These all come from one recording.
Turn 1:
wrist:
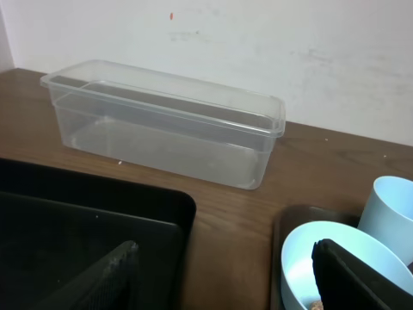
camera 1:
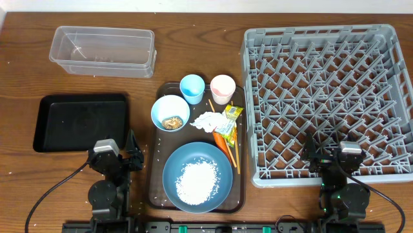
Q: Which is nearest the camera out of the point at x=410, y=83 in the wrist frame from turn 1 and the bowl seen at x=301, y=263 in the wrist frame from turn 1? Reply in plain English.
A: The bowl seen at x=301, y=263 in the wrist frame from turn 1 is the nearer one.
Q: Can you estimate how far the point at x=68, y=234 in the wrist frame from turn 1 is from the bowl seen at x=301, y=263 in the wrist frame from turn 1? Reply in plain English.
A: They're about 23.7 centimetres apart.
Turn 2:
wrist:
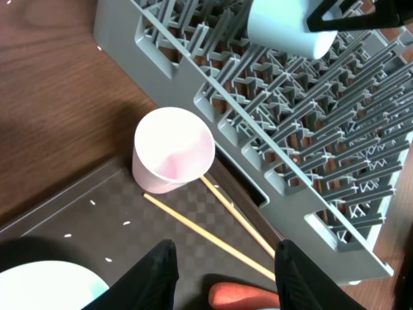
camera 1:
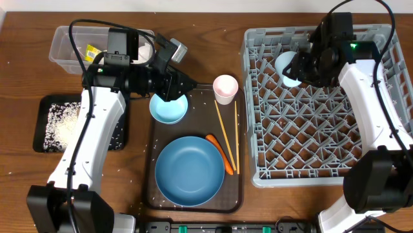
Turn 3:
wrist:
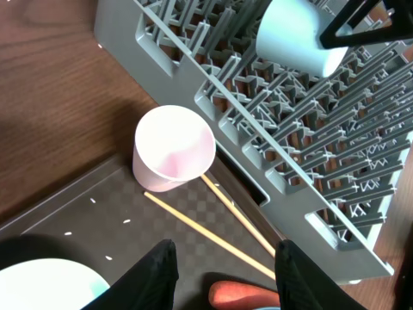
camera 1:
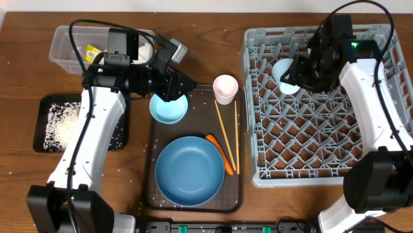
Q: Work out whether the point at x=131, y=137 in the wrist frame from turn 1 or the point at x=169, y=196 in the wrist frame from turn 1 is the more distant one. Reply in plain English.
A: I'd go with the point at x=131, y=137 in the wrist frame from turn 1.
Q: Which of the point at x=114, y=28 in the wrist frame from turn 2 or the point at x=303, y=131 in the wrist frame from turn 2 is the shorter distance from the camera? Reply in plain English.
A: The point at x=114, y=28 in the wrist frame from turn 2 is closer.
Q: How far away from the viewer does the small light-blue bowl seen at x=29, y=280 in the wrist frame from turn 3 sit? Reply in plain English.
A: It's about 22.9 centimetres away.
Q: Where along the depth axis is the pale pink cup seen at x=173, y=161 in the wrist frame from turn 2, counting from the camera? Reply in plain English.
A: Depth: 32.9 centimetres.
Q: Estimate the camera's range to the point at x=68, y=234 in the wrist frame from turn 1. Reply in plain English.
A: 29.3 centimetres or so.
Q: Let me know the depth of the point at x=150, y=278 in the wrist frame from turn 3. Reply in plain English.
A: It's 6.7 centimetres away.
